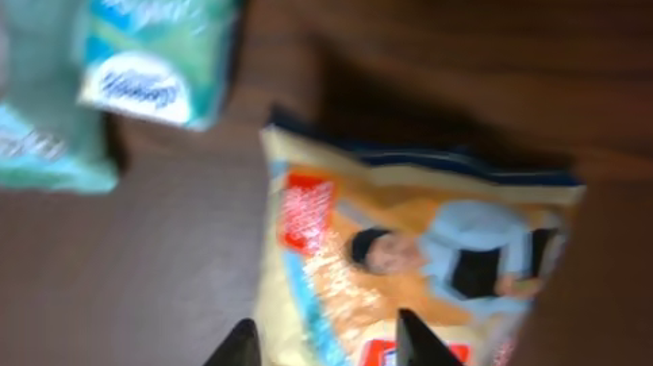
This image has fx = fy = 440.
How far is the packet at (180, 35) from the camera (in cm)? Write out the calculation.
Actual size ≈ 5.1 cm
Opposite edges: (90, 25), (229, 41)
Size in the image = √((229 − 90)² + (41 − 25)²) = 140 px
Depth = focal length × actual size / size in the image = 440 × 5.1 / 140 = 16.0 cm
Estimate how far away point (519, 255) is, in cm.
16.2
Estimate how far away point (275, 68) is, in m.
0.192
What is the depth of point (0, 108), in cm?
15.8
